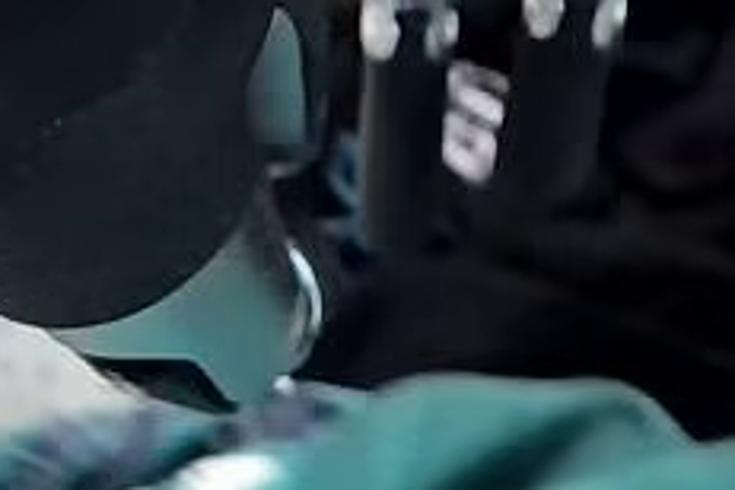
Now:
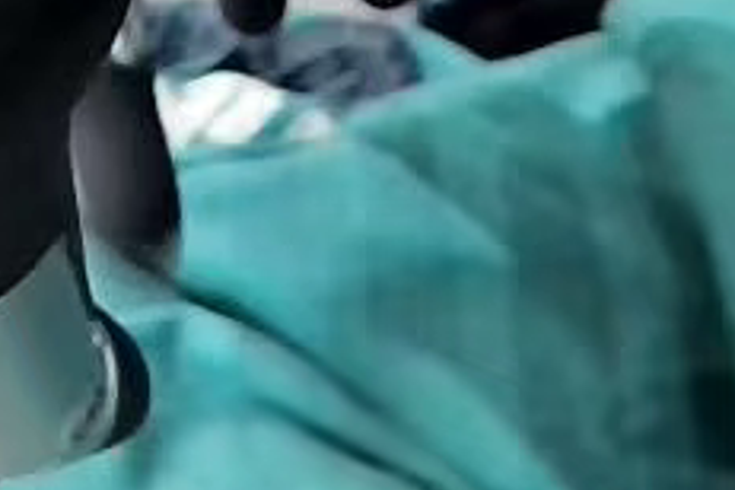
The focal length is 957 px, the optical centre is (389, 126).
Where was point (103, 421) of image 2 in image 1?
on the gripper
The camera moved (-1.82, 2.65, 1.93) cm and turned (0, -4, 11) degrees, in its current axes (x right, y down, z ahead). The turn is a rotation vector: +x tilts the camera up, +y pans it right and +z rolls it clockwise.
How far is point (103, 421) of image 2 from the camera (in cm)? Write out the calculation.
Match in image 1: it moves with the camera, so can't triangulate
Depth ≈ 10.7 cm
